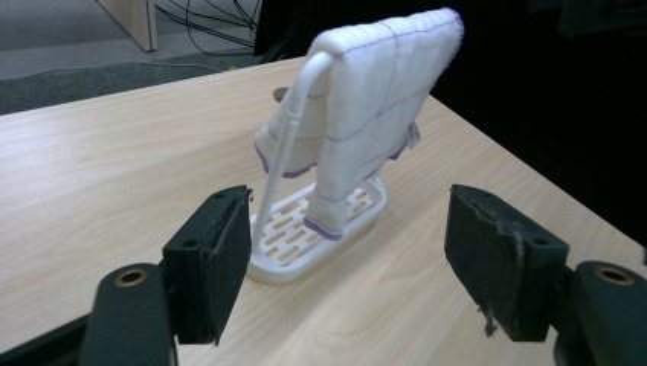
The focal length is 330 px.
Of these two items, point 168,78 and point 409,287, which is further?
point 168,78

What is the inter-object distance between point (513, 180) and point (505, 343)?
25.9 centimetres

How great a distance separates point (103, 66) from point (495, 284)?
1.656m

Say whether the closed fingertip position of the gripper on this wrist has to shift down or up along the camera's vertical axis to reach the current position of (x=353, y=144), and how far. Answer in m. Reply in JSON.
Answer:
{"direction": "up", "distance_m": 0.029}

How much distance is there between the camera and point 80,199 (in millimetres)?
272

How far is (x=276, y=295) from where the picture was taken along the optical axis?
26.5 centimetres

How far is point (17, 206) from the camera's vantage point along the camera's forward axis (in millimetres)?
254

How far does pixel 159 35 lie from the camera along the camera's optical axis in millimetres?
1609

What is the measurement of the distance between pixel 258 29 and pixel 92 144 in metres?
1.249

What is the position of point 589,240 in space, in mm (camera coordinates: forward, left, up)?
(431, -349, -75)

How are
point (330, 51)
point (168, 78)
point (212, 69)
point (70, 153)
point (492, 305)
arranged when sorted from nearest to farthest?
point (492, 305) → point (330, 51) → point (70, 153) → point (168, 78) → point (212, 69)

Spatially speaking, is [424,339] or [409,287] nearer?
[424,339]

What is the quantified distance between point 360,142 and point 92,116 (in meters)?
0.299

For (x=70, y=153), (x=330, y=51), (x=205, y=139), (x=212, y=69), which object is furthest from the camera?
(x=212, y=69)

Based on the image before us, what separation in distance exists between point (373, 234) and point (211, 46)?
164.4 cm

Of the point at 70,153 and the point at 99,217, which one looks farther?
the point at 70,153

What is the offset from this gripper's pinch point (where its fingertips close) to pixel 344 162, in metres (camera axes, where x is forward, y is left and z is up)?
(0.071, -0.002, 0.019)

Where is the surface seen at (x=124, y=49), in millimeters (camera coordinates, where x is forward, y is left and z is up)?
(1459, 885, 595)

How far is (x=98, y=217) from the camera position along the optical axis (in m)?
0.266

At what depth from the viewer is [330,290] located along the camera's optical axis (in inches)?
11.06

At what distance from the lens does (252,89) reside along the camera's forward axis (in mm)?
445

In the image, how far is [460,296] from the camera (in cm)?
31.4

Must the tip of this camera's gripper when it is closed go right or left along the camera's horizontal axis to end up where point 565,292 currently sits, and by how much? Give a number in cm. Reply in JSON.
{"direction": "right", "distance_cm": 3.9}

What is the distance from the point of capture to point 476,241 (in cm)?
8.5

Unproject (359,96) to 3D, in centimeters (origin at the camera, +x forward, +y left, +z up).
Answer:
(15.9, -1.7, 4.2)

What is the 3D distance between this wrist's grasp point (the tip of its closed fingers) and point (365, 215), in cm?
20.5

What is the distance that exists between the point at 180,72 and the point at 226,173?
1.338m
